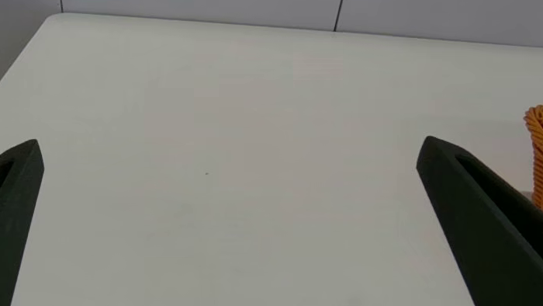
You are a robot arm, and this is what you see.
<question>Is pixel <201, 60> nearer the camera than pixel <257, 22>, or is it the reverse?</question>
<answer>pixel <201, 60></answer>
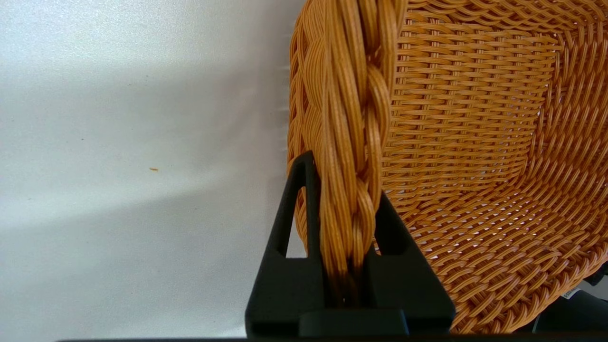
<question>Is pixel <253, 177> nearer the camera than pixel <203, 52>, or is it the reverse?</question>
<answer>pixel <203, 52></answer>
